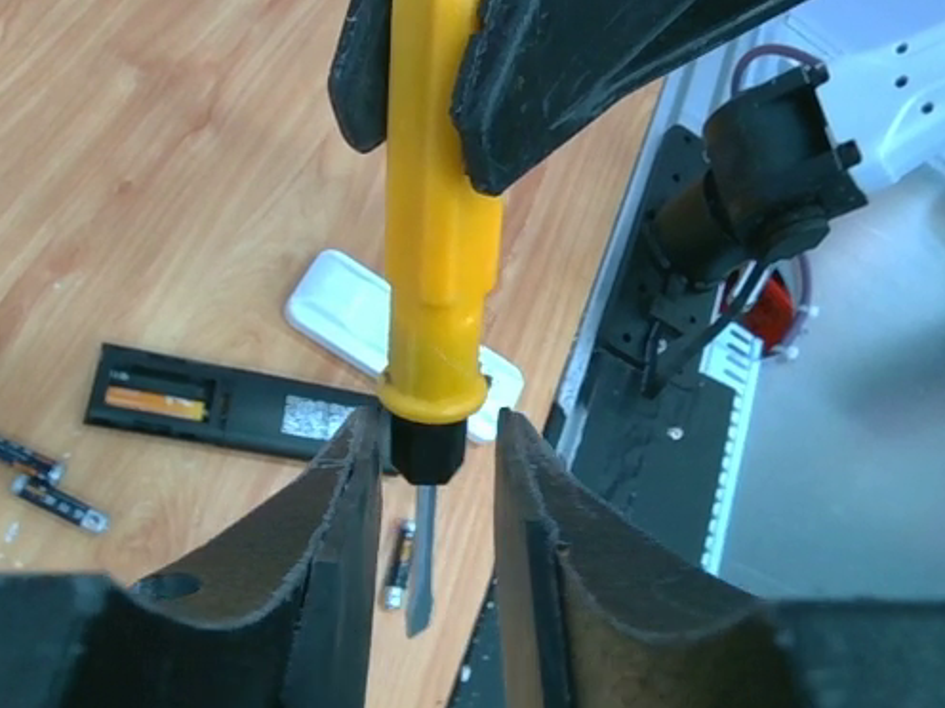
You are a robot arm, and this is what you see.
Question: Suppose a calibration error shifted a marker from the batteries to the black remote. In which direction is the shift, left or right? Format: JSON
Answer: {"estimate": "right"}

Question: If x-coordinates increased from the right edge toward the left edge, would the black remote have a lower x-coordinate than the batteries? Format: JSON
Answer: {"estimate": "yes"}

